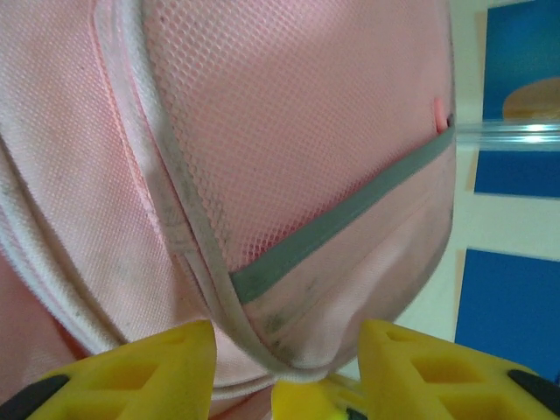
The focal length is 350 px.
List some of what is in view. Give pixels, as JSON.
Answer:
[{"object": "bag", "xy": [289, 131]}]

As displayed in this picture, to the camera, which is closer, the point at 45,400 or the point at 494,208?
the point at 45,400

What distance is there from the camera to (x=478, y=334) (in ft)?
1.837

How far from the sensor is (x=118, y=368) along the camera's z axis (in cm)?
7.1

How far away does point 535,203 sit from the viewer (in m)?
0.603

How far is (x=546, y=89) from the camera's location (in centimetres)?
55.0

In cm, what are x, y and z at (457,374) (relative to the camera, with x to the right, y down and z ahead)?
(3.6, 3.4, 7.0)

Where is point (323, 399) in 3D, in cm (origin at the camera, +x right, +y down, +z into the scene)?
(1.4, 6.3, 11.4)

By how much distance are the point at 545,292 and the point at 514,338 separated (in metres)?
0.089

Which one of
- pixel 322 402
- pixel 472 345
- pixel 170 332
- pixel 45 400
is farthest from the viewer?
pixel 472 345

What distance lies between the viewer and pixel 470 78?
0.572 m

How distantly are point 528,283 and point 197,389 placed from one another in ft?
2.123

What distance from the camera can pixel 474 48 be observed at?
0.519m

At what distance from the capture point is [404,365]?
0.217 feet

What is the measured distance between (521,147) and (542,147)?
0.031 metres

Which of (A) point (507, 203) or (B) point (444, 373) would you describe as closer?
(B) point (444, 373)

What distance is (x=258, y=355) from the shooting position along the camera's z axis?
0.094 m

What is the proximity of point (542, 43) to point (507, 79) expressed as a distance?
2.90 inches
